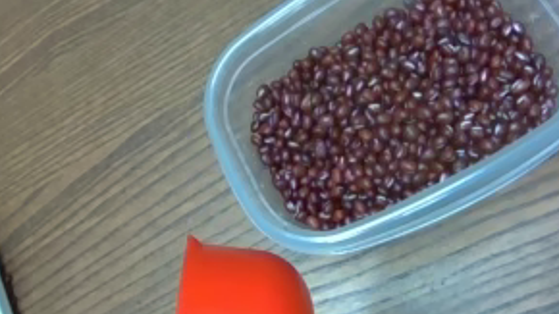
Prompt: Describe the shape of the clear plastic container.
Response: It is a rectangle with rounded corners.

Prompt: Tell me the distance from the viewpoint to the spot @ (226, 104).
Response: around 12.0 inches

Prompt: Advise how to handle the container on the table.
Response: Keep it level when moving it, since it is open at the top and its contents could spill.

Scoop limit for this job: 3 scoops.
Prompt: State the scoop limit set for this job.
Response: The scoop limit for this job is 3 scoops.

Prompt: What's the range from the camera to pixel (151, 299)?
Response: around 14.3 inches

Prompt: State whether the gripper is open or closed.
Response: Can't tell from this view.

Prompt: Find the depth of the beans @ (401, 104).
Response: around 12.0 inches

